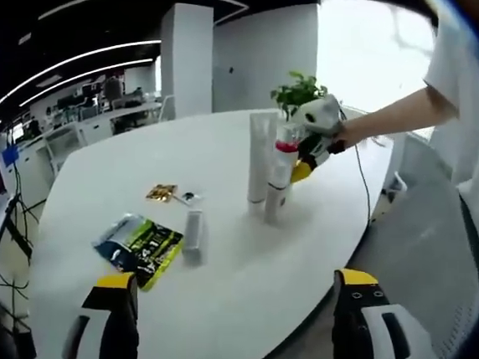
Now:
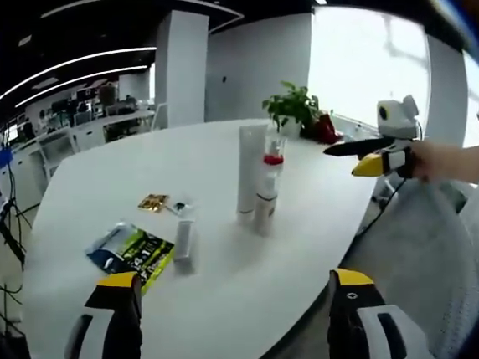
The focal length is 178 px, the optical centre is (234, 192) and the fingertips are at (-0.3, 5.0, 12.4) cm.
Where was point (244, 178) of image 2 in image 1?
[254, 168]
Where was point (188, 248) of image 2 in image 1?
[198, 238]
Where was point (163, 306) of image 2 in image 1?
[171, 299]
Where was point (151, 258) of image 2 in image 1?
[159, 250]
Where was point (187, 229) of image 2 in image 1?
[196, 220]
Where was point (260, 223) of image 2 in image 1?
[271, 213]
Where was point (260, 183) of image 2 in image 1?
[271, 172]
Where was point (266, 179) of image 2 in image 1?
[278, 168]
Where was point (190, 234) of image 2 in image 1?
[200, 224]
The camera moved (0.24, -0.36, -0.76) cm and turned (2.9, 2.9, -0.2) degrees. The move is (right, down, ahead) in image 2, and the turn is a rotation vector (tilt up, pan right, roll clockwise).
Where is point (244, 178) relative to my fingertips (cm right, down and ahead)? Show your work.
Same point in image 1: (254, 168)
Lens distortion: small
With the camera's turn undone = (254, 168) rotated by (-2.9, -2.9, 0.2) degrees = (245, 177)
Shift in x = 245 − 244 = 1 px, too small to triangulate
Estimated depth ≈ 29.5 cm
Right of the camera ≈ 1.5 cm
Down from the camera ≈ -2.3 cm
From the fingertips = (right, down, depth) − fingertips = (1.5, -2.3, 29.5) − (-0.3, 5.0, 12.4) = (1.8, -7.3, 17.1) cm
Would closing now pinch that exact spot? no
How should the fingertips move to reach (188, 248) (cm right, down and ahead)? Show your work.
Same point in image 1: (198, 238)
Lens distortion: small
With the camera's turn undone = (198, 238) rotated by (-2.9, -2.9, 0.2) degrees = (188, 248)
Shift in x = 188 − 188 = 0 px, too small to triangulate
Estimated depth ≈ 25.4 cm
Right of the camera ≈ -7.0 cm
Down from the camera ≈ 8.5 cm
From the fingertips = (right, down, depth) − fingertips = (-7.0, 8.5, 25.4) − (-0.3, 5.0, 12.4) = (-6.7, 3.5, 13.0) cm
Would closing now pinch that exact spot? no
